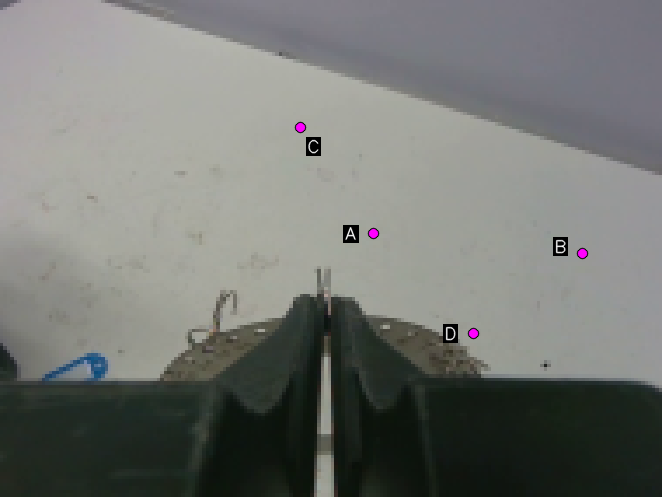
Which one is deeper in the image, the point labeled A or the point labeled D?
the point labeled A
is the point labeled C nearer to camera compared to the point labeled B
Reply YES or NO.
NO
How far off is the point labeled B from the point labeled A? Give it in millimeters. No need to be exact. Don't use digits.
two hundred twenty millimetres
